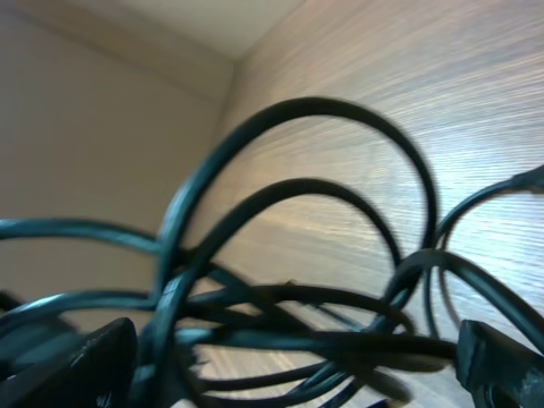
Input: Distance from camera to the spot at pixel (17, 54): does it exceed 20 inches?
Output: yes
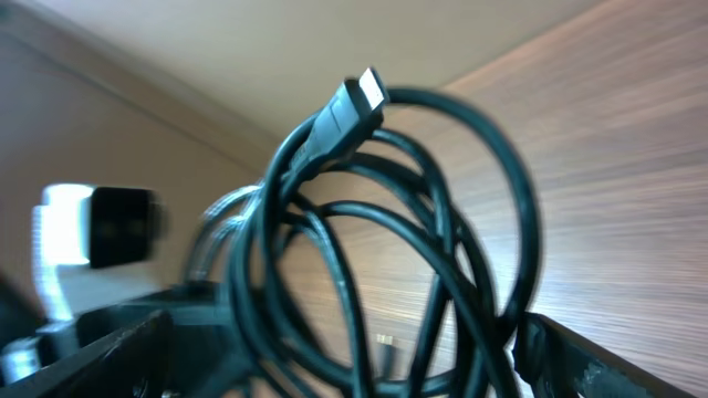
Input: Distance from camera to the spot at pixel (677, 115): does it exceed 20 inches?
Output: no
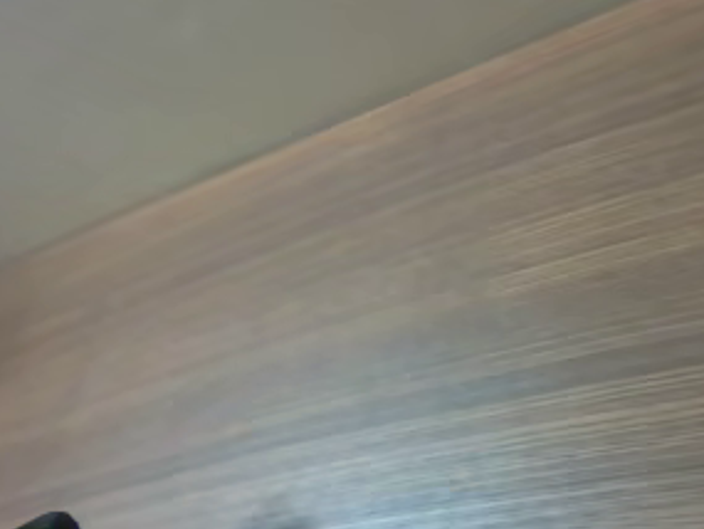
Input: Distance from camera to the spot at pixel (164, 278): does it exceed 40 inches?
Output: no
